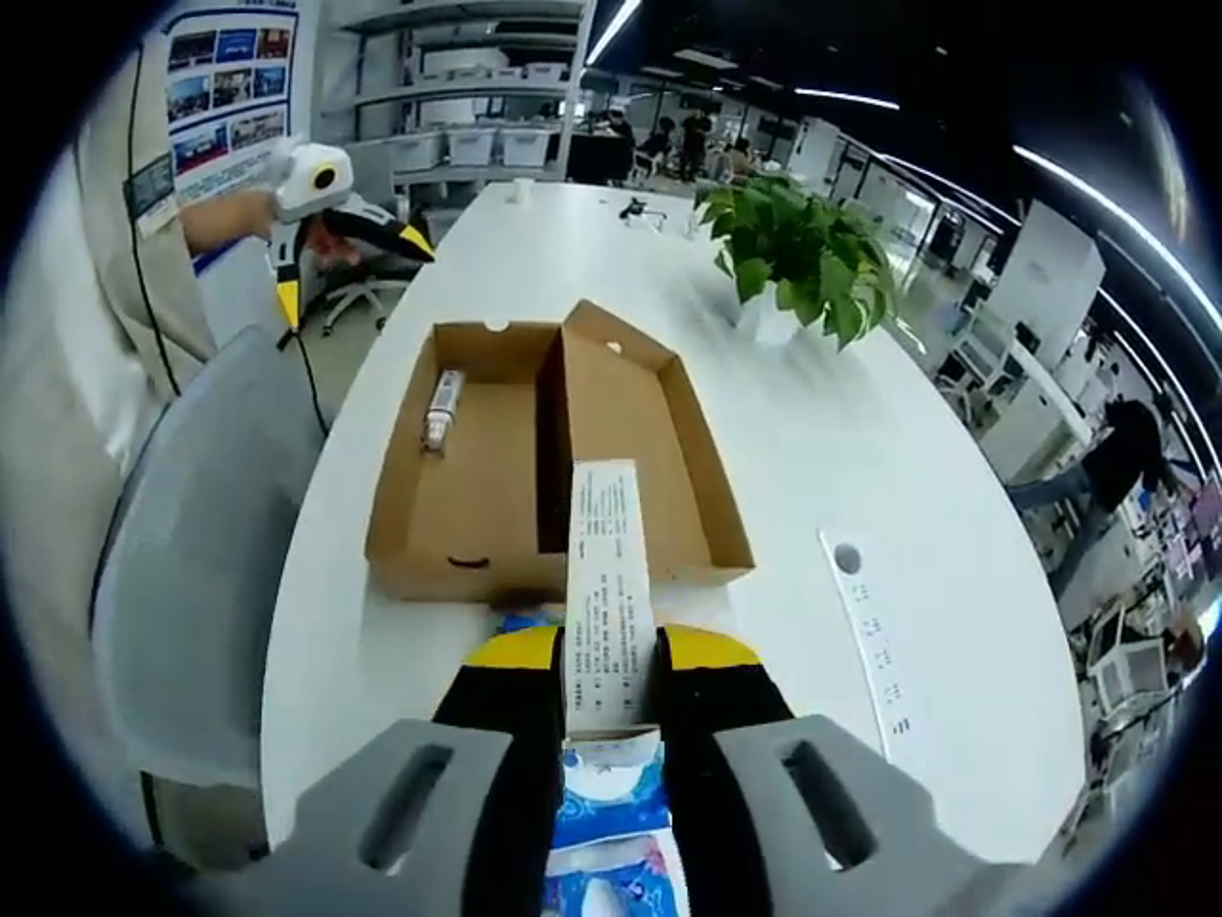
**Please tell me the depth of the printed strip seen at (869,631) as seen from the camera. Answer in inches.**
~13.1 in

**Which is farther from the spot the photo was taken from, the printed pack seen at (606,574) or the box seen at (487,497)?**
the box

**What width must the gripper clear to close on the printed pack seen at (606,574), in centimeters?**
~2.6 cm

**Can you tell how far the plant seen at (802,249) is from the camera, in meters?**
~0.499 m

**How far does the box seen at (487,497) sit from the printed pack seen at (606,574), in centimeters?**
~27.6 cm

